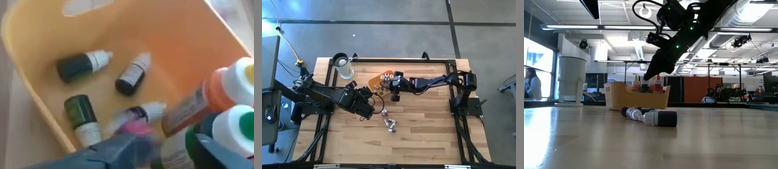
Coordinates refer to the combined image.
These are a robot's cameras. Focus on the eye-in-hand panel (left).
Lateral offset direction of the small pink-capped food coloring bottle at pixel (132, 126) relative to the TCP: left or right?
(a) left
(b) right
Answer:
(a) left
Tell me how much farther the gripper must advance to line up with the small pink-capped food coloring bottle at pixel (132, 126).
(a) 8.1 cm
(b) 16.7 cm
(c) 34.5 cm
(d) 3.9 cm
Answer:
(a) 8.1 cm
